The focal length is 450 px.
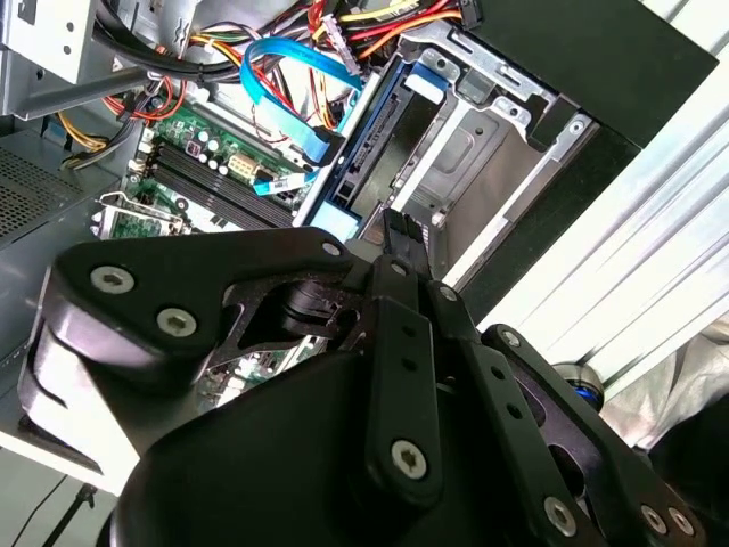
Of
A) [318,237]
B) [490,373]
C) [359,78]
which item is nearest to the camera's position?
[490,373]

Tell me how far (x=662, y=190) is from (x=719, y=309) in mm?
132

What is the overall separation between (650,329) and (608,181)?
0.301 metres

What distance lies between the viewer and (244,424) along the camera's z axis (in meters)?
0.066

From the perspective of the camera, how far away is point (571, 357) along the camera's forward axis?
1.441 feet

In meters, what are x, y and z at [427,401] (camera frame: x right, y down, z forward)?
(0.011, 0.023, 0.078)

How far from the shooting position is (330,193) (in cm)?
22.0

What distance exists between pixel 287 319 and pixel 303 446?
0.047 metres

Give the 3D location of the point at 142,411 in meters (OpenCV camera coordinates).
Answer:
(-0.033, 0.021, 0.068)

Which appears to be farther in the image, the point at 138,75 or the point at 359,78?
the point at 138,75

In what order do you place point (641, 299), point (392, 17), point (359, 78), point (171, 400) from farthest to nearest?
point (641, 299) → point (359, 78) → point (392, 17) → point (171, 400)

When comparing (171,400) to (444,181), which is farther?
(444,181)

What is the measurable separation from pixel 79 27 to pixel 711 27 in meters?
0.366

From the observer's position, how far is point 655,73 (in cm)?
15.7

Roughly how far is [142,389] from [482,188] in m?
0.288

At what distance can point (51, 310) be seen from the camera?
68mm

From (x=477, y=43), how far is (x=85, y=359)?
16.0 cm

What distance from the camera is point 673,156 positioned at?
1.094 feet

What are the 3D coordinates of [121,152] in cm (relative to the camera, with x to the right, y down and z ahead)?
(-20.6, -10.2, 38.1)

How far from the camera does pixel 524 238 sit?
19.6cm

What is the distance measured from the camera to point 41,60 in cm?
19.4

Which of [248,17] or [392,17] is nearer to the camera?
[392,17]

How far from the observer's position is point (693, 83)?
0.157 meters
